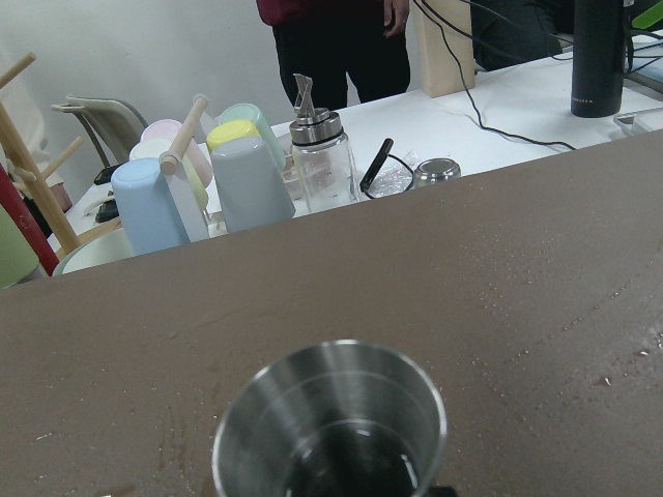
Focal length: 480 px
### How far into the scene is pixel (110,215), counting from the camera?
Roughly 80.6 cm.

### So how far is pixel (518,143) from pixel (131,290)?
Approximately 58.6 cm.

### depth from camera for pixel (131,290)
About 39.1 cm from the camera.

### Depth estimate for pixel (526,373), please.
Estimated at 24.0 cm.

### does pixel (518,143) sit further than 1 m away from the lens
no

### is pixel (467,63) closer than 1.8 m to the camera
yes

